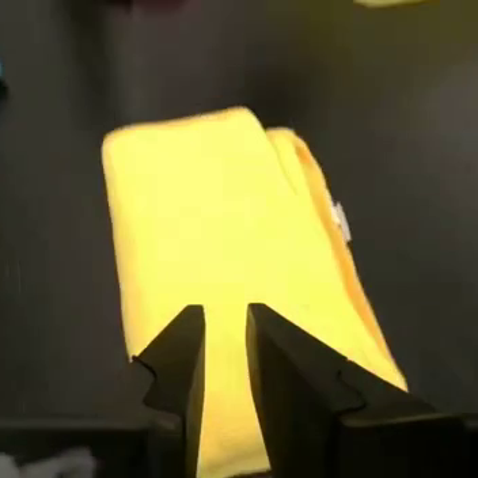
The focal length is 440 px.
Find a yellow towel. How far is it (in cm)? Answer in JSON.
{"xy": [228, 242], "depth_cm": 20.8}
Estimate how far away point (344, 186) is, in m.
0.234
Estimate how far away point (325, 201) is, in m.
0.226
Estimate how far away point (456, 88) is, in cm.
27.6
